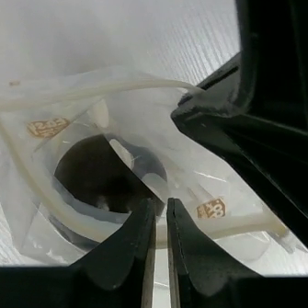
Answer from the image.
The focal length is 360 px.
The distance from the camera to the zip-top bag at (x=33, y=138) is 0.199 m.
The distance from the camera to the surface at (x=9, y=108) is 0.206 m.
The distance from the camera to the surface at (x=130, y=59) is 0.224 m.
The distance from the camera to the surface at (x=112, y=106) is 0.218 m.
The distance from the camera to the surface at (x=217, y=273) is 0.073 m.
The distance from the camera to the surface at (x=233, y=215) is 0.242 m.
